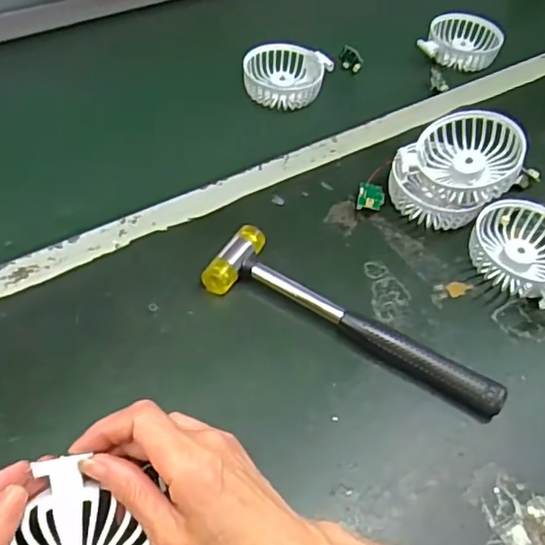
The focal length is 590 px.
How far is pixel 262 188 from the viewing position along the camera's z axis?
21.82 inches

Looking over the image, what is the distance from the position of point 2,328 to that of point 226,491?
23.5 centimetres

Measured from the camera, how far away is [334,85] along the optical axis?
71.6 cm

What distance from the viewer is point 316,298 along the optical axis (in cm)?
46.1

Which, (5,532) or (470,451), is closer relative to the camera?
(5,532)

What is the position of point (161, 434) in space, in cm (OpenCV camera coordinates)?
(-5.6, 8.1, 29.5)

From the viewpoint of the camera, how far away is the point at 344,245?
51.8 cm

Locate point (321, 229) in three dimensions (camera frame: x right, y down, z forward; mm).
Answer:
(44, -38, 527)

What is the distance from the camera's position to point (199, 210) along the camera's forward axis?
1.757 ft

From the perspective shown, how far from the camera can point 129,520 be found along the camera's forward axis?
0.301m

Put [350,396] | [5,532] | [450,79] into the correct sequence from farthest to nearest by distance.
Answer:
[450,79] > [350,396] > [5,532]

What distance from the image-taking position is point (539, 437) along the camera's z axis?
1.392 feet

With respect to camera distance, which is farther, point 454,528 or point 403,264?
point 403,264

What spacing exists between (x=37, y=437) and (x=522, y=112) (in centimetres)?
59.0

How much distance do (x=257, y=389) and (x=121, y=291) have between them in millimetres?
133

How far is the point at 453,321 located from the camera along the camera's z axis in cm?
48.3

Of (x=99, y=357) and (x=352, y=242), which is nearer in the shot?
(x=99, y=357)

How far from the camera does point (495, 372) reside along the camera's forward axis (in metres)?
0.450

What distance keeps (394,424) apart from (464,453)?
0.173ft

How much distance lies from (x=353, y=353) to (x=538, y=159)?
1.084ft

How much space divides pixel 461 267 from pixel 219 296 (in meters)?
0.213

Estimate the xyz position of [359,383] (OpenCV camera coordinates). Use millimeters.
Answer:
(64, 82, 436)

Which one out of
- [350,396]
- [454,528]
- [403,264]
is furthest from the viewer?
[403,264]
